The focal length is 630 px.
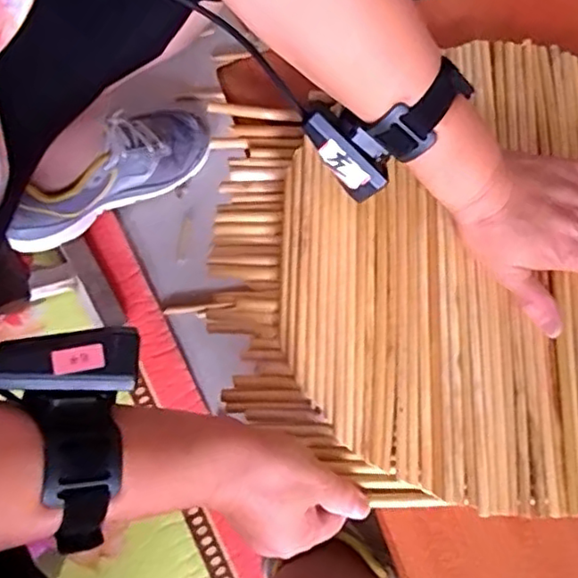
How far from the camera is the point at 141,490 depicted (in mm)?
340

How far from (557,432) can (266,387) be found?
20.0 cm

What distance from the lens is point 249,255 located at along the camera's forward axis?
0.47 m

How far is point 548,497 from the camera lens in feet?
1.32

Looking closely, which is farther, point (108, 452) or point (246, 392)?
point (246, 392)

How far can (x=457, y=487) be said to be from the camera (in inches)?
16.13

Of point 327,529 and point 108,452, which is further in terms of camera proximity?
point 327,529

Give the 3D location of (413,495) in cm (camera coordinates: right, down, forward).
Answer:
(8.5, 13.7, 41.9)

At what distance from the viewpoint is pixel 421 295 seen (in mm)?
434

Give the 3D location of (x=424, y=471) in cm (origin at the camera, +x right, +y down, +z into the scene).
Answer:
(9.2, 12.0, 41.5)

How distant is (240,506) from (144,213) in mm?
455

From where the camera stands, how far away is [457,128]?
373mm

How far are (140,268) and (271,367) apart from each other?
1.090ft

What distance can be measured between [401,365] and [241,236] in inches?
6.10

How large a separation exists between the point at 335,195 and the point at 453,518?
0.767 feet

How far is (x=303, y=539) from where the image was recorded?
0.39 metres

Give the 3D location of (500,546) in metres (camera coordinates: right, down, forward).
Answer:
(0.142, 0.170, 0.412)

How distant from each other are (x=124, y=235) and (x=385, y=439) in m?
0.44

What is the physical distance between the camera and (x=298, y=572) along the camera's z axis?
0.53m

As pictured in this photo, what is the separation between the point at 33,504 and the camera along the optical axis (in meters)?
0.31

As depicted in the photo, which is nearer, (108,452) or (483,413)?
(108,452)
